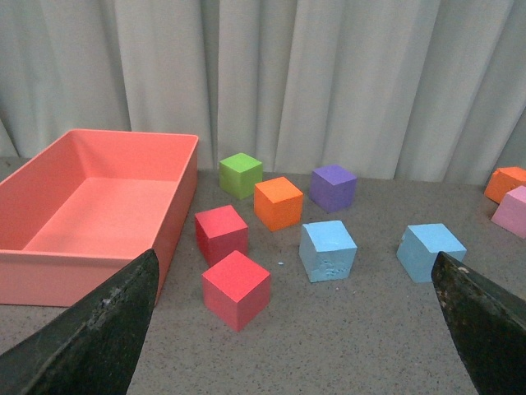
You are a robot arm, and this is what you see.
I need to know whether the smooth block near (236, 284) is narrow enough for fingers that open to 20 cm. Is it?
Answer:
yes
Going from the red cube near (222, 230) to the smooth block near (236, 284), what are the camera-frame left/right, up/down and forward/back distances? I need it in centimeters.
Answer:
right: 2.6 / down: 5.5 / back: 7.8
